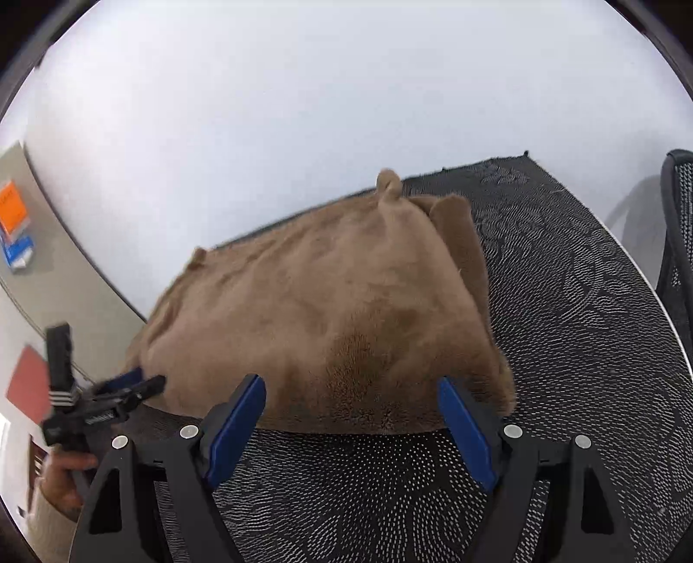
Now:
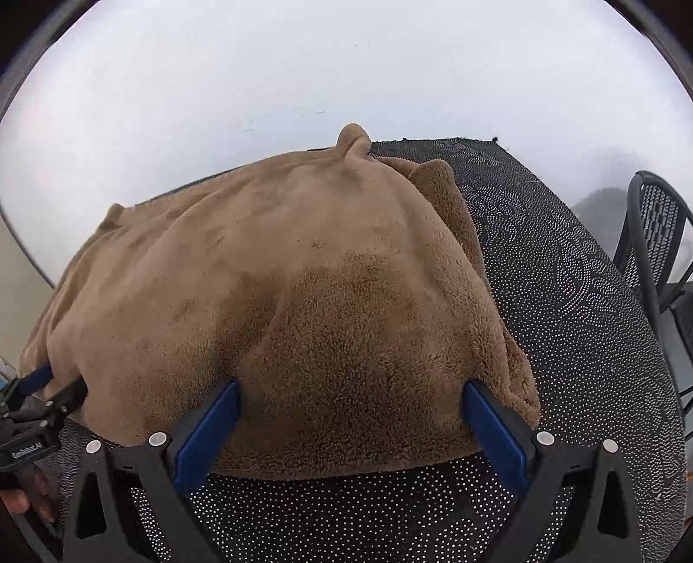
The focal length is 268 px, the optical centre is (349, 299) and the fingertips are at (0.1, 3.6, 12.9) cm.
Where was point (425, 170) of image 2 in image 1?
[441, 207]
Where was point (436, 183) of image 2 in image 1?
[448, 219]
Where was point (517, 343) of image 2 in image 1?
[510, 349]
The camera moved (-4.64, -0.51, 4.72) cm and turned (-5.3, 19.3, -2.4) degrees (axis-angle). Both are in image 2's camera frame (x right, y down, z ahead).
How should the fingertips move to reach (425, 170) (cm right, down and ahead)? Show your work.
Same point in image 1: (441, 207)
Lens distortion: significant, but it mostly cancels in the depth
With the camera's turn undone = (441, 207) rotated by (5.3, -19.3, 2.4) degrees = (353, 186)
Parallax in x = 353 - 425 = -72 px
Pixels from centre = 353 - 349 = 4 px
Depth = (focal length * move right - pixels from centre * move ahead) / parallax = (268 * (-4.64) - 4 * 4.72) / (-72) = (-1243.52 - 18.88) / (-72) = -1262.4 / (-72) = 17.5 cm
Right of the camera ~ 5.6 cm
Down from the camera ~ -9.5 cm
Offset = (right, down, depth) - fingertips = (5.6, -9.5, 17.5) - (0.1, 3.6, 12.9) = (5.5, -13.1, 4.6) cm
Would the fingertips close on that exact spot? no
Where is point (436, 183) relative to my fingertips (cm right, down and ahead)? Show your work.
Same point in image 1: (448, 219)
Lens distortion: significant, but it mostly cancels in the depth
With the camera's turn undone = (448, 219) rotated by (5.3, -19.3, 2.4) degrees = (359, 199)
Parallax in x = 359 - 436 = -77 px
Pixels from centre = 359 - 349 = 10 px
Depth = (focal length * move right - pixels from centre * move ahead) / parallax = (268 * (-4.64) - 10 * 4.72) / (-77) = (-1243.52 - 47.2) / (-77) = -1290.72 / (-77) = 16.8 cm
Right of the camera ~ 6.1 cm
Down from the camera ~ -8.1 cm
Offset = (right, down, depth) - fingertips = (6.1, -8.1, 16.8) - (0.1, 3.6, 12.9) = (6.0, -11.7, 3.9) cm
Would the fingertips close on that exact spot? no
